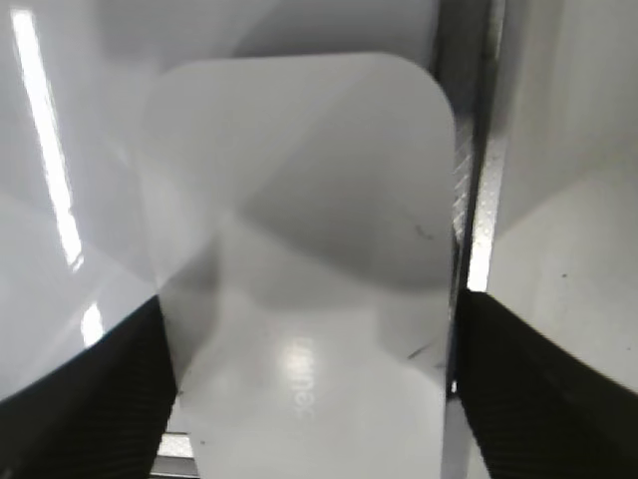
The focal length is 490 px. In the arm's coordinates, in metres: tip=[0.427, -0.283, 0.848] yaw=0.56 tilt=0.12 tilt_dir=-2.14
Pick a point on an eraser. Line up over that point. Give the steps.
Eraser: at (300, 270)
Where the gripper would land: (316, 324)
Offset right in the picture ~ -0.002 m
Offset up in the picture ~ 0.023 m
Picture right, in the arm's axes = (cos(yaw), sin(yaw)) = (cos(0.56), sin(0.56)) = (0.847, 0.531)
Picture up, in the arm's axes = (-sin(yaw), cos(yaw)) = (-0.531, 0.847)
Move = offset right * picture right + offset up * picture up = -0.002 * (0.847, 0.531) + 0.023 * (-0.531, 0.847) = (-0.014, 0.018) m
Goal = tip + move = (0.427, -0.283) + (-0.014, 0.018) = (0.413, -0.265) m
Length of the move = sqrt((-0.014)**2 + 0.018**2) = 0.023 m
Lined up before moving (within 0.02 m)? 0.023 >= 0.02, so no
